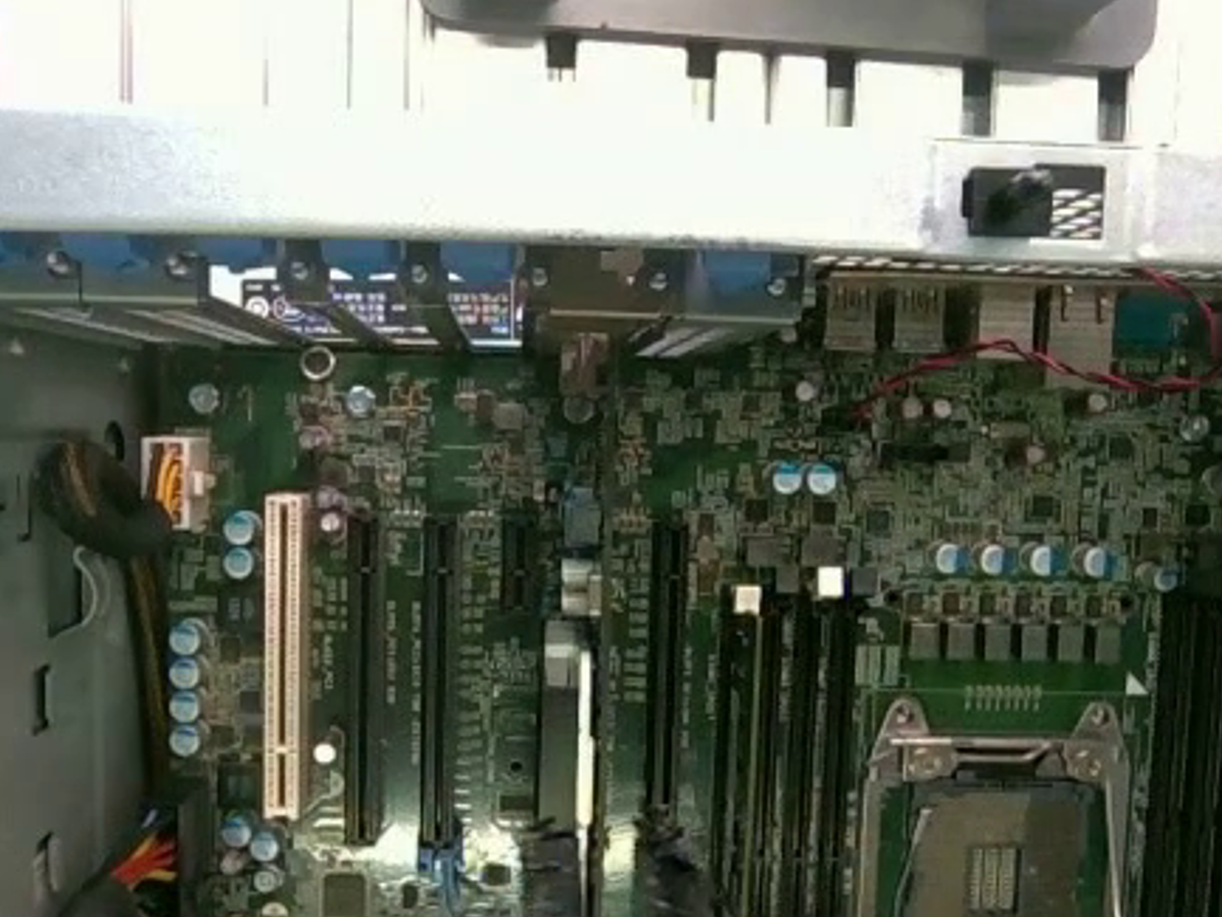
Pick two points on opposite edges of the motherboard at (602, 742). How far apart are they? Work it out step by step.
Real size ≈ 26.9 cm
Opposite edges: (206, 786), (1171, 679)
Size in the image = sqrt((1171 - 206)^2 + (786 - 679)^2) = 971 px
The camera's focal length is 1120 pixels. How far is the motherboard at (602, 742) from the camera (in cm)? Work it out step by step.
Distance = focal length * real size / size in the image = 1120 * 26.9 / 971 = 31.0 cm
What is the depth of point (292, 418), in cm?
29.8
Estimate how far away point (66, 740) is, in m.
0.256
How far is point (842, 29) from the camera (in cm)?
31.0
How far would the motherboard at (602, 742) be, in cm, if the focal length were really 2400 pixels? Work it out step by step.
Distance = focal length * real size / size in the image = 2400 * 26.9 / 971 = 66.5 cm
